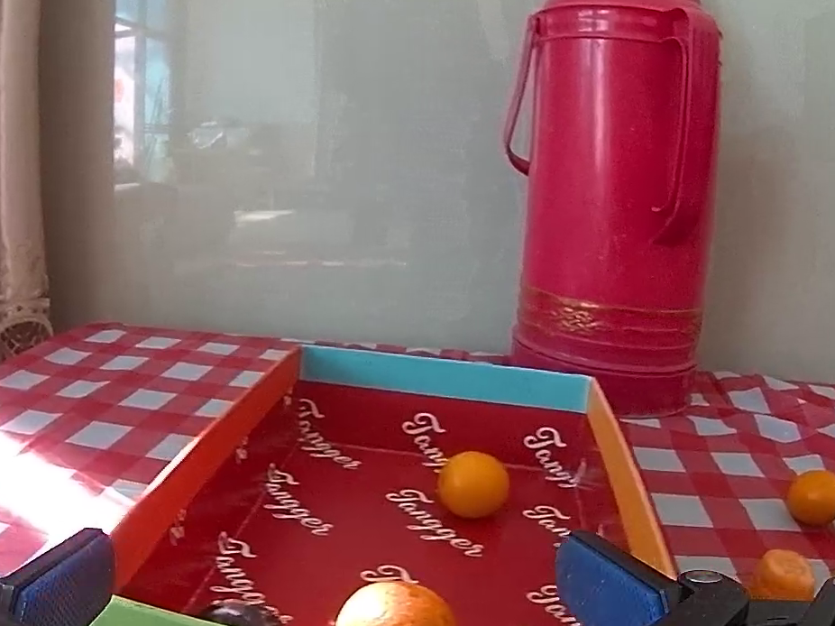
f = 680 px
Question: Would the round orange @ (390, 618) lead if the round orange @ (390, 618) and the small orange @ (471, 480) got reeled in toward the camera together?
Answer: Yes.

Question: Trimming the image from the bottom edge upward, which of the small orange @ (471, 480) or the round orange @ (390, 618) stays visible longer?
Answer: The small orange.

